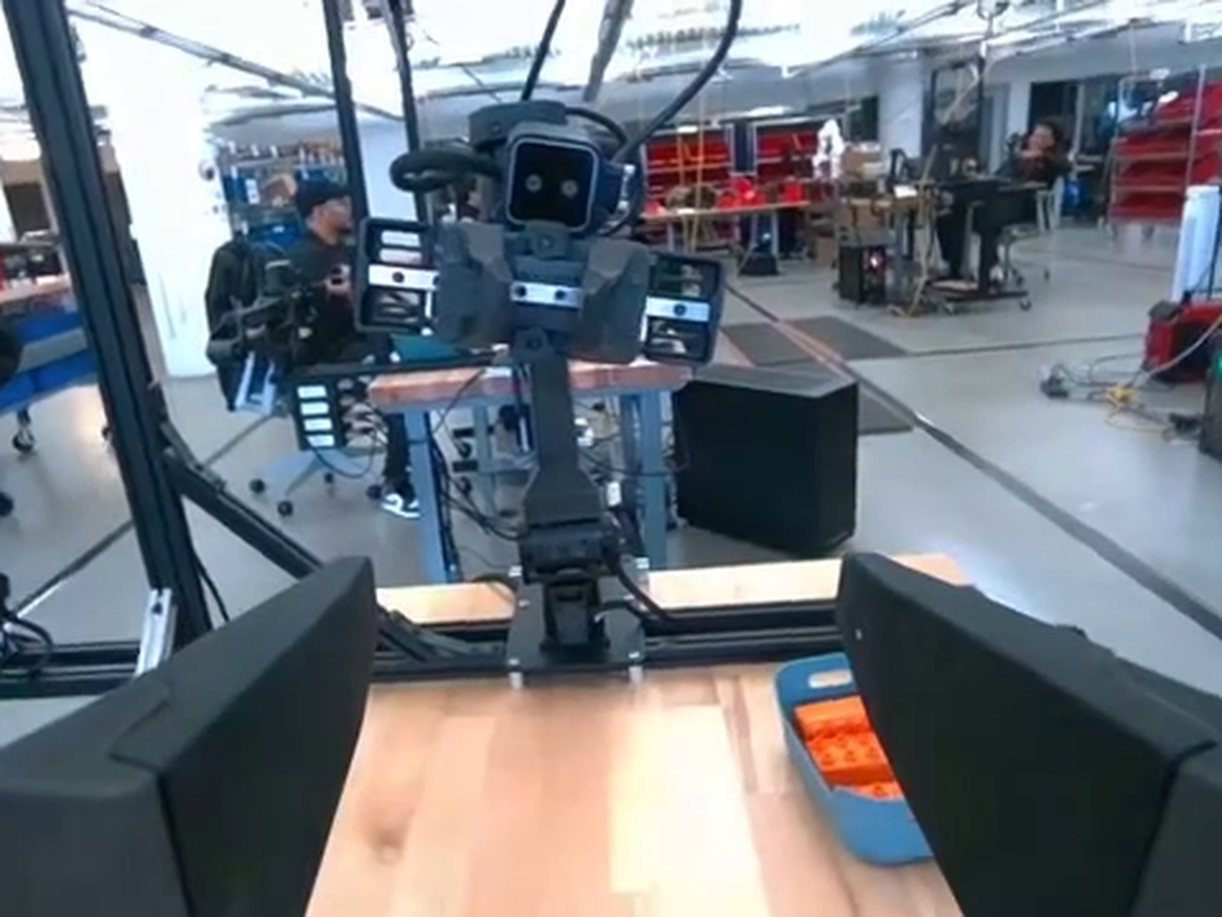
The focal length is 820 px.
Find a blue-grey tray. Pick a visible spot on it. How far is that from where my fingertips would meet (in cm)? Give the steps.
Where the fingertips would meet: at (623, 592), depth ≈ 10.9 cm
Blue-grey tray: at (884, 821), depth ≈ 49.5 cm
Forward = object depth - fingertip depth = 49.5 - 10.9 = 38.6 cm
Right of the fingertips ≈ 19.7 cm
Down from the fingertips ≈ 20.6 cm
Total distance = √(forward² + right² + down²) = √(38.6² + 19.7² + 20.6²) = 48.0 cm
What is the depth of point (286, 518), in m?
3.33
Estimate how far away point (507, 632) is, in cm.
80.6
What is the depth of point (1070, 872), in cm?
6.9
